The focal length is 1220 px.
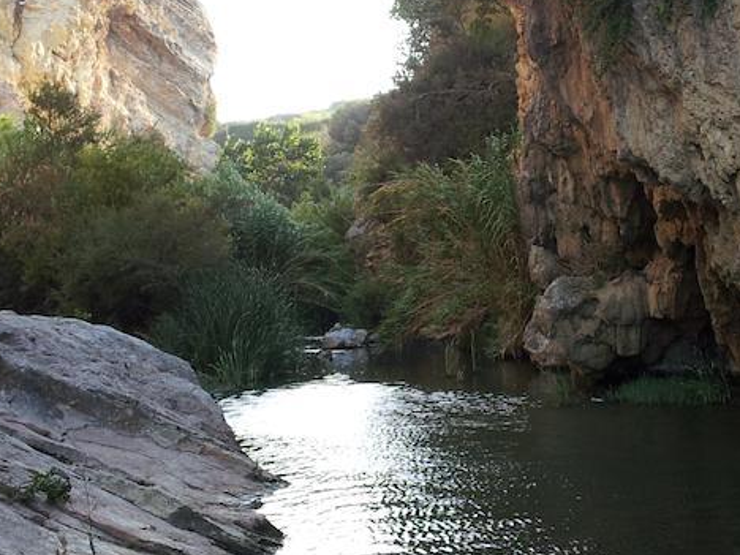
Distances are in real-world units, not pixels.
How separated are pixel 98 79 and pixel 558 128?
34463 mm

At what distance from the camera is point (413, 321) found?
2169 cm

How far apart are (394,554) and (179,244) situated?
11969 millimetres

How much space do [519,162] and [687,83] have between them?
6620 millimetres

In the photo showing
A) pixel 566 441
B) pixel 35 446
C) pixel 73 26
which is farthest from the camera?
pixel 73 26

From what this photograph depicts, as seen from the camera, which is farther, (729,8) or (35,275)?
(35,275)

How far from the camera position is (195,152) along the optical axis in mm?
51814

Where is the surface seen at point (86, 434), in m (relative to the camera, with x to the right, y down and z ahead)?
(-1.89, 1.04, 8.60)

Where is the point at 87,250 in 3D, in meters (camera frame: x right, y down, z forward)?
(-4.04, -0.42, 18.20)

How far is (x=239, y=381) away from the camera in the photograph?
1804cm

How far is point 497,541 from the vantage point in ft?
26.1

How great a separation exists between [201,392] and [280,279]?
13.5 meters

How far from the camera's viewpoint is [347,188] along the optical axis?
3250 cm

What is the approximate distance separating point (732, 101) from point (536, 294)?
22.6 ft

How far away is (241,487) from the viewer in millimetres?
9408

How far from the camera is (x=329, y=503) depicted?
953 centimetres

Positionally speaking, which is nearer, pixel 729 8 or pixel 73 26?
pixel 729 8

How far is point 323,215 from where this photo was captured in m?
31.8

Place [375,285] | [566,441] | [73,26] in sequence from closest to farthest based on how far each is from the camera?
1. [566,441]
2. [375,285]
3. [73,26]

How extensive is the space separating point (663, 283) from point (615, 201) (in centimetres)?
138

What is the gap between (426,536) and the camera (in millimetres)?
8166

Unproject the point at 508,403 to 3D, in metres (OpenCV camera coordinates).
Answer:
(1.68, 1.52, 14.78)
